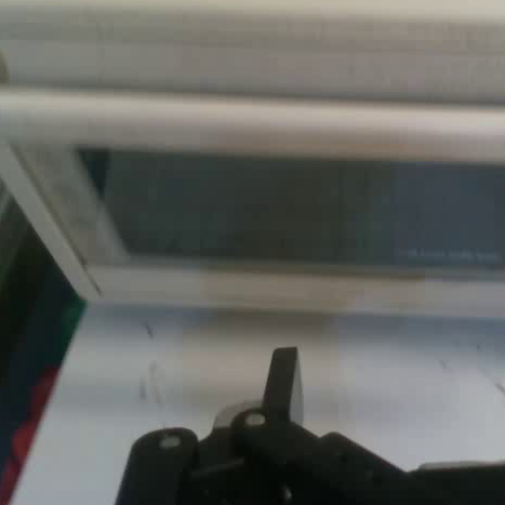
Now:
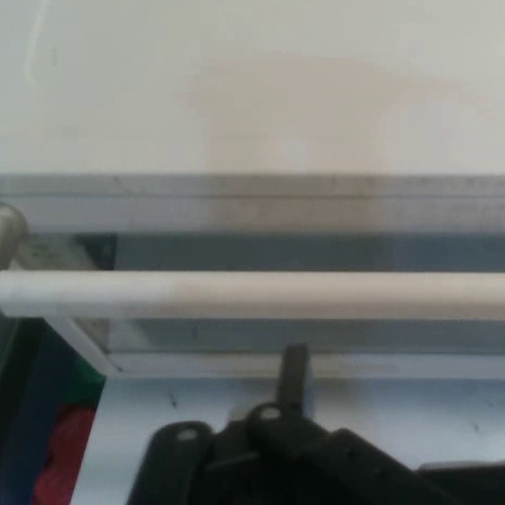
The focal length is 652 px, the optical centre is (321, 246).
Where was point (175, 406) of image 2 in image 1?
[151, 336]
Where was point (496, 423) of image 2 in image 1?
[464, 361]
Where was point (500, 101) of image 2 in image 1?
out of view
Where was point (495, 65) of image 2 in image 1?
out of view
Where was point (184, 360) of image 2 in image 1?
[160, 279]
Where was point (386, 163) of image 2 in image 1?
[341, 14]
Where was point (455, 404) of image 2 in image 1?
[425, 343]
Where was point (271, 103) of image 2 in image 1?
out of view
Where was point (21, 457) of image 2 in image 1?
out of view
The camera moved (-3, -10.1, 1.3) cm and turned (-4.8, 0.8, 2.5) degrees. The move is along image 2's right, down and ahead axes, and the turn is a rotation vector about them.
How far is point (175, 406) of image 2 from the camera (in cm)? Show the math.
In image 1: (151, 336)
Lens distortion: small
Without the rotation = (151, 336) rotated by (4.8, -0.8, -2.5) degrees = (146, 289)
Parallax in y = 289 - 406 = -117 px
Pixels from centre = 289 - 246 = 43 px
Depth = (focal length * move down - pixels from centre * move ahead) / parallax = (652 * (-10.1) - 43 * 1.3) / (-117) = (-6585.2 - 55.9) / (-117) = -6641.1 / (-117) = 56.8 cm
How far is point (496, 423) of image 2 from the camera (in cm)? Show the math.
In image 1: (464, 361)
Lens distortion: small
Without the rotation = (464, 361) rotated by (4.8, -0.8, -2.5) degrees = (457, 299)
Parallax in y = 299 - 423 = -124 px
Pixels from centre = 299 - 246 = 53 px
Depth = (focal length * move down - pixels from centre * move ahead) / parallax = (652 * (-10.1) - 53 * 1.3) / (-124) = (-6585.2 - 68.9) / (-124) = -6654.1 / (-124) = 53.7 cm
